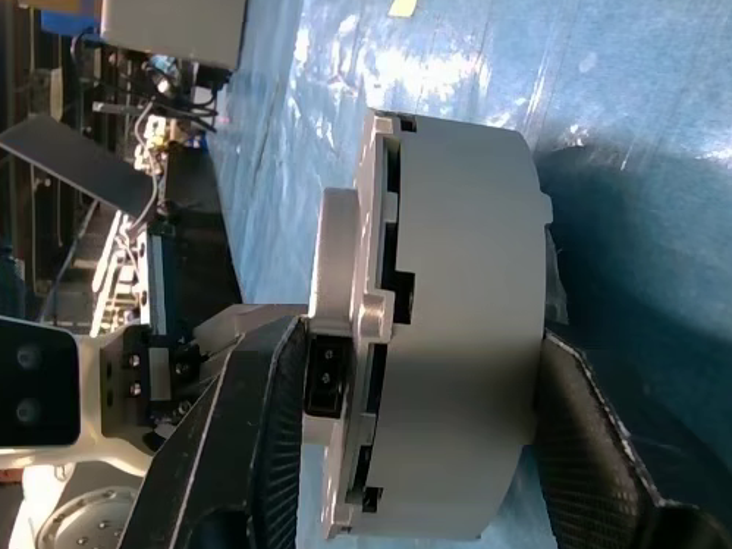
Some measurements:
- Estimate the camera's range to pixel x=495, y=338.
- 9.1 centimetres
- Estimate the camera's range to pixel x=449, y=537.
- 11.3 centimetres
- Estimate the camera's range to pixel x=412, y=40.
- 22.0 centimetres
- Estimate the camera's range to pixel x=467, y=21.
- 18.0 centimetres
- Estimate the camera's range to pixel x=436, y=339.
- 9.1 centimetres
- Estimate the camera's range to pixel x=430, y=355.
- 9.1 centimetres
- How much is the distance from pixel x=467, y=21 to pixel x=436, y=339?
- 12.7 centimetres
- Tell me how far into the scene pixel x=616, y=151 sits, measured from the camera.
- 11.6 centimetres
